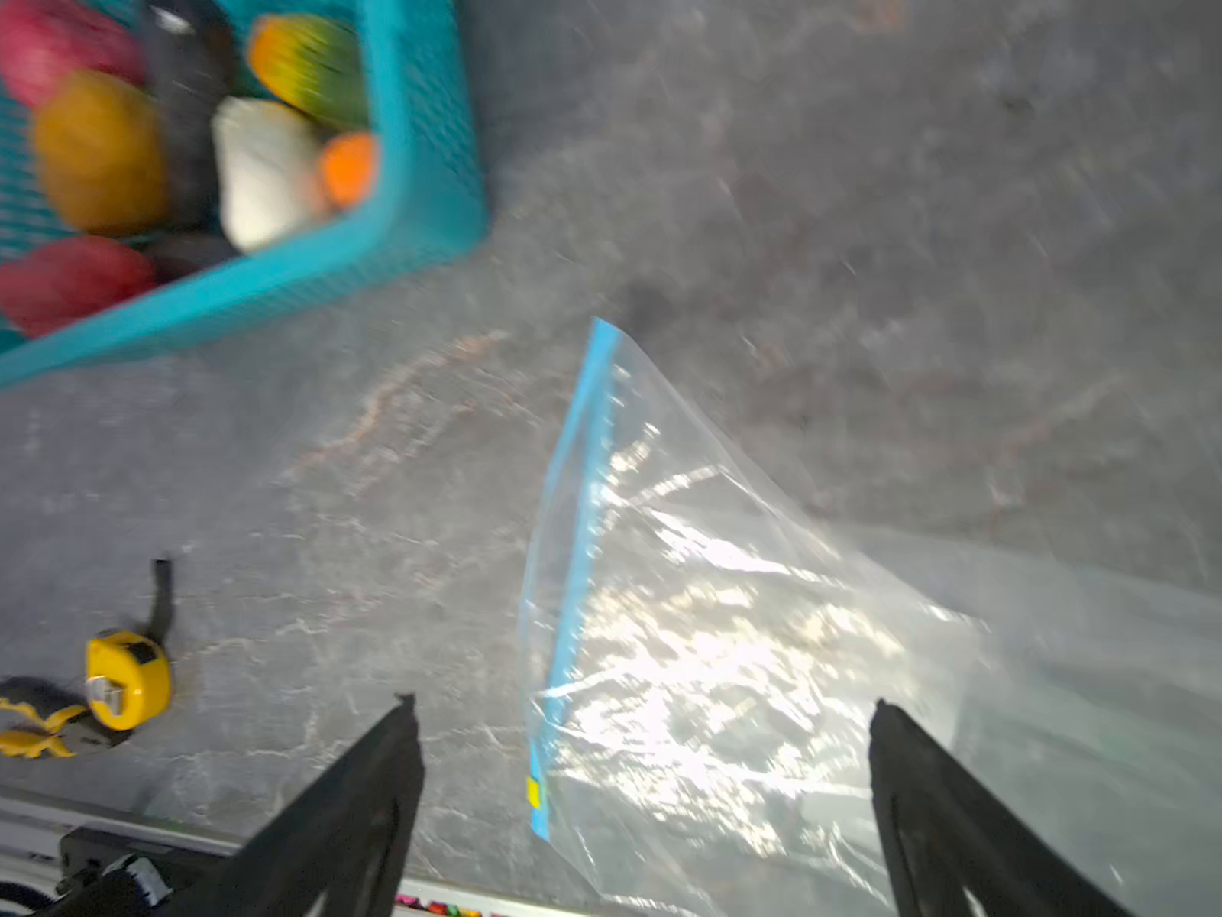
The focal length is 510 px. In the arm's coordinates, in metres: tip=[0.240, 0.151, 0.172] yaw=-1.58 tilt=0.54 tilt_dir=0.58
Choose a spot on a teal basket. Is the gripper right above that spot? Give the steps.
Teal basket: at (287, 278)
Where the gripper would land: (743, 544)
Offset right in the image ~ -0.152 m
Offset up in the image ~ 0.104 m
Image right, in the arm's axes = (cos(yaw), sin(yaw)) = (cos(-1.58), sin(-1.58)) = (-0.009, -1.000)
Image up, in the arm's axes = (-sin(yaw), cos(yaw)) = (1.000, -0.009)
Move = offset right * image right + offset up * image up = -0.152 * (-0.009, -1.000) + 0.104 * (1.000, -0.009) = (0.105, 0.151) m
New position = tip + move = (0.240, 0.151) + (0.105, 0.151) = (0.345, 0.302) m
Distance to move = sqrt(0.105**2 + 0.151**2) = 0.184 m
Lined up (within 0.02 m)? 0.184 >= 0.02, so no
